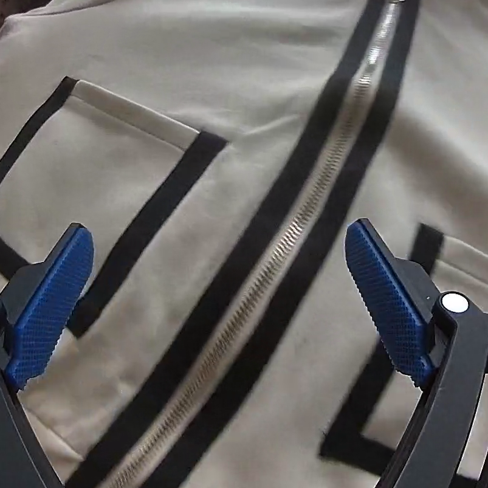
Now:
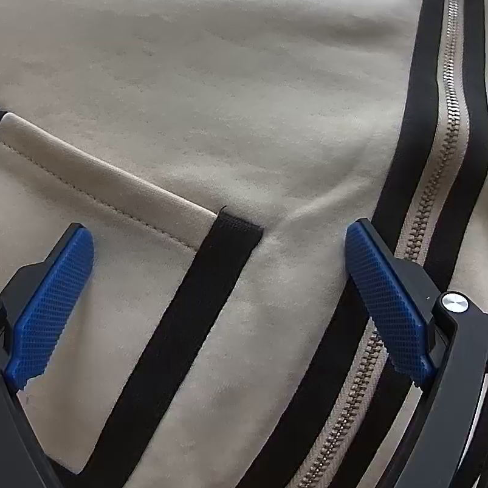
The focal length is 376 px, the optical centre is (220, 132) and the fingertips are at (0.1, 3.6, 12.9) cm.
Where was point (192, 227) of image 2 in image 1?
[183, 138]
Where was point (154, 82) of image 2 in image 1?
[170, 66]
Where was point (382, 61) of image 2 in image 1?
[319, 52]
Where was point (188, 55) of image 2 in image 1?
[192, 51]
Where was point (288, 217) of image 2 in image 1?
[242, 135]
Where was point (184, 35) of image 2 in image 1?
[191, 40]
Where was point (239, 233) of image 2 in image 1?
[212, 141]
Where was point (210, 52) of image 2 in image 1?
[206, 49]
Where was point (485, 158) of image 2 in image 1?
[389, 107]
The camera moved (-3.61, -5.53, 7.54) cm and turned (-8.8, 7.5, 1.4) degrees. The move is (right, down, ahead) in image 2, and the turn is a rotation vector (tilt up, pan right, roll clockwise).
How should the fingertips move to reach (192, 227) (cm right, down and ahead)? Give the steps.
Match in image 1: (183, 138)
Lens distortion: small
Without the rotation = (183, 138) rotated by (8.8, -7.5, -1.4) degrees = (131, 81)
Parallax in y = 81 - 227 = -146 px
Pixels from centre = 81 - 132 = -51 px
Depth = (focal length * move down - pixels from centre * move ahead) / parallax = (376 * (-5.53) - (-51) * 7.54) / (-146) = (-2079.28 - (-384.54)) / (-146) = -1694.74 / (-146) = 11.6 cm
Right of the camera = (x - centre x) * depth / focal length = (192 - 220) * 11.6 / 376 = -0.9 cm
Down from the camera = (y - centre y) * depth / focal length = (227 - 132) * 11.6 / 376 = 2.9 cm
From the fingertips = (right, down, depth) - fingertips = (-0.9, 2.9, 11.6) - (0.1, 3.6, 12.9) = (-1.0, -0.7, -1.3) cm
Would the fingertips close on that exact spot? yes
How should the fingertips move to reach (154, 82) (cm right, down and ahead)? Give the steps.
Match in image 1: (170, 66)
Lens distortion: small
Without the rotation = (170, 66) rotated by (8.8, -7.5, -1.4) degrees = (113, 3)
Parallax in y = 3 - 82 = -79 px
Pixels from centre = 3 - 132 = -129 px
Depth = (focal length * move down - pixels from centre * move ahead) / parallax = (376 * (-5.53) - (-129) * 7.54) / (-79) = (-2079.28 - (-972.66)) / (-79) = -1106.62 / (-79) = 14.0 cm
Right of the camera = (x - centre x) * depth / focal length = (154 - 220) * 14.0 / 376 = -2.5 cm
Down from the camera = (y - centre y) * depth / focal length = (82 - 132) * 14.0 / 376 = -1.9 cm
From the fingertips = (right, down, depth) - fingertips = (-2.5, -1.9, 14.0) - (0.1, 3.6, 12.9) = (-2.6, -5.5, 1.1) cm
Would the fingertips close on that exact spot? no
